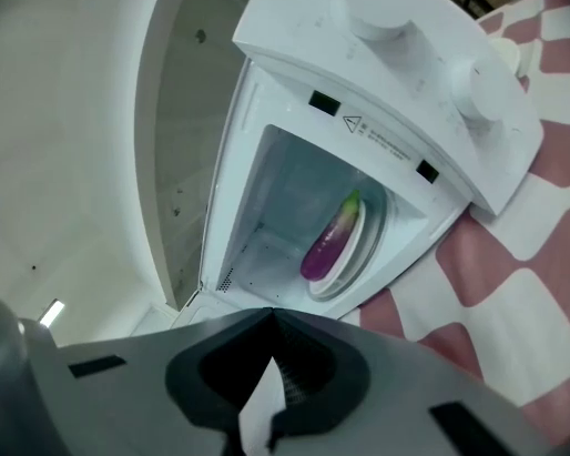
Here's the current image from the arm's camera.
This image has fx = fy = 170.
Please report the distance between the lens and the spot at (362, 159).
12.5 cm
From this vantage point, how far off is the spot at (362, 81)?
7.3 cm
Has the spot at (334, 263) got more than 20 cm of space between it and the camera?
yes
How do the spot at (382, 139) and the spot at (333, 249) compare, which is closer to the camera?
the spot at (382, 139)
Give me the depth of the eggplant located at (333, 239).
26.6 cm
Find the distance between the spot at (414, 178) and the camera.
12.2 cm
how far away is the eggplant located at (333, 239) from the spot at (334, 263)
4.3 cm
So how far away from us is the spot at (245, 164) in this picture?
14.5 cm
